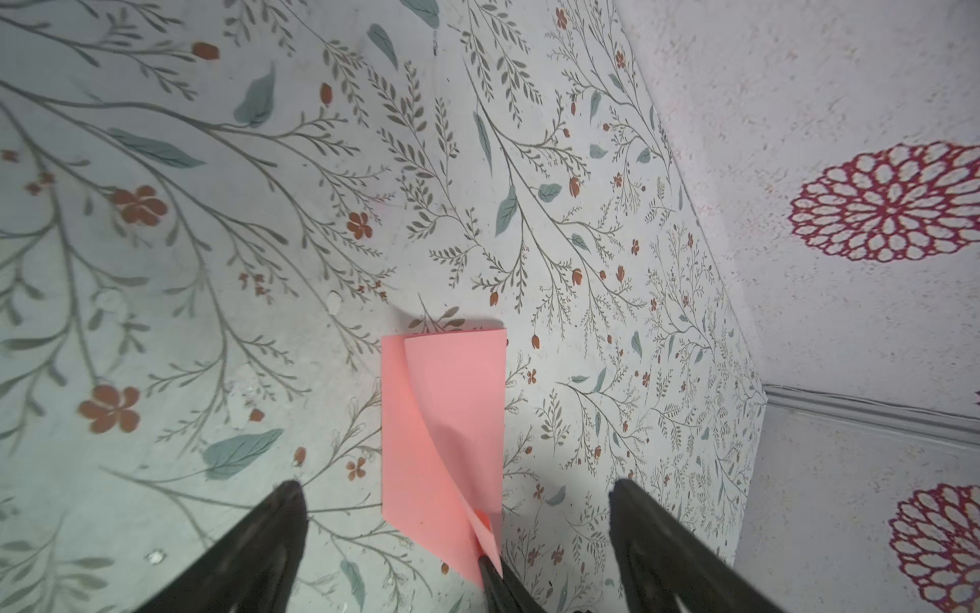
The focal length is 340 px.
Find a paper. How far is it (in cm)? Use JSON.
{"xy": [444, 373], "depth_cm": 22.6}
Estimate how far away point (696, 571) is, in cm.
6.2
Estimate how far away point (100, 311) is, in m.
0.131
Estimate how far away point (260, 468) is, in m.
0.165
